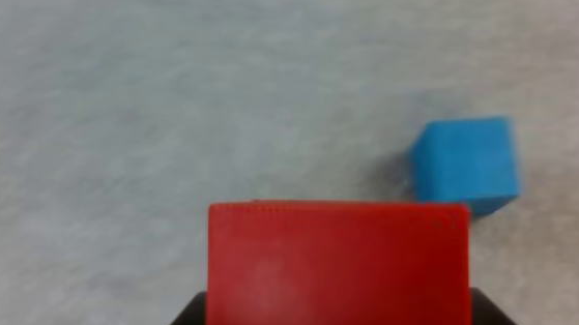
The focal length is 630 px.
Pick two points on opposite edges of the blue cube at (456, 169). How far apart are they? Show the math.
True span ≈ 5.4 cm
Opposite edges: (411, 173), (516, 165)
Span in the image = √((516 - 411)² + (173 - 165)²) = 105 px
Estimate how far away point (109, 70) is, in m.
0.34
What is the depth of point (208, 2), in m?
0.35
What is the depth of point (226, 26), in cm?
34.7
